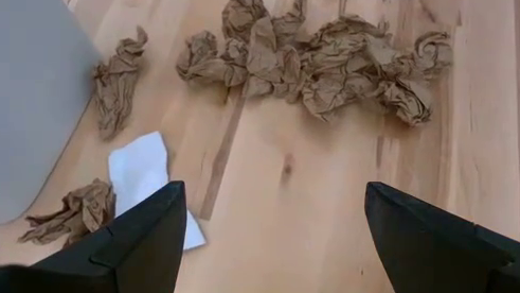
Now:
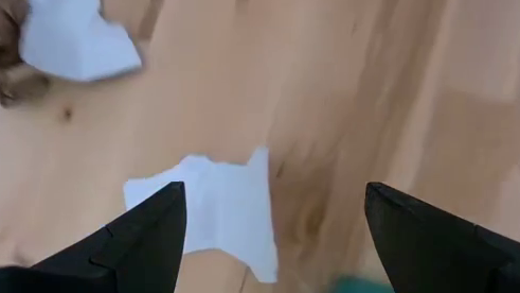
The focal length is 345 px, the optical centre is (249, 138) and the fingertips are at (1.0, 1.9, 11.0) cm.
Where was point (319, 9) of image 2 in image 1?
[347, 191]
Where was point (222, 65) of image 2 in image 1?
[271, 240]
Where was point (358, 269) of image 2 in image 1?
out of view
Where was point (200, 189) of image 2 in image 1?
out of view
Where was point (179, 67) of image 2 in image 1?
[236, 242]
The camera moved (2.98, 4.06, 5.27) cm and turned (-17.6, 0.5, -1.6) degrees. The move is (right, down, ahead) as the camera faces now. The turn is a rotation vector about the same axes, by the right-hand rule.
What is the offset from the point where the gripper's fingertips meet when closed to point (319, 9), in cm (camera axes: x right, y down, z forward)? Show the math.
In image 1: (347, 191)
Lens distortion: small
Corrected for the turn = (347, 191) rotated by (17.6, -0.5, 1.6) degrees = (344, 87)
Shift in y = 87 − 9 = 78 px
Pixels from centre = 87 − 138 = -51 px
Depth = (focal length × move down − pixels from centre × move ahead) / shift = (345 × 4.06 − (-51) × 5.27) / 78 = (1400.7 − (-268.77)) / 78 = 1669.47 / 78 = 21.4 cm
Right of the camera = (x − centre x) × depth / focal length = (319 − 249) × 21.4 / 345 = 4.3 cm
Down from the camera = (y − centre y) × depth / focal length = (9 − 138) × 21.4 / 345 = -8.0 cm
From the fingertips = (right, down, depth) − fingertips = (4.3, -8.0, 21.4) − (1.0, 1.9, 11.0) = (3.3, -9.9, 10.4) cm
If I closed now, would that point be between the fingertips? no
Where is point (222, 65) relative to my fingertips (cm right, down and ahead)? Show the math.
In image 1: (271, 240)
Lens distortion: small
Corrected for the turn = (271, 240) rotated by (17.6, -0.5, 1.6) degrees = (266, 132)
Shift in y = 132 − 65 = 67 px
Pixels from centre = 132 − 138 = -6 px
Depth = (focal length × move down − pixels from centre × move ahead) / shift = (345 × 4.06 − (-6) × 5.27) / 67 = (1400.7 − (-31.62)) / 67 = 1432.32 / 67 = 21.4 cm
Right of the camera = (x − centre x) × depth / focal length = (222 − 249) × 21.4 / 345 = -1.7 cm
Down from the camera = (y − centre y) × depth / focal length = (65 − 138) × 21.4 / 345 = -4.5 cm
From the fingertips = (right, down, depth) − fingertips = (-1.7, -4.5, 21.4) − (1.0, 1.9, 11.0) = (-2.7, -6.4, 10.4) cm
If I closed now, would that point be between the fingertips? no
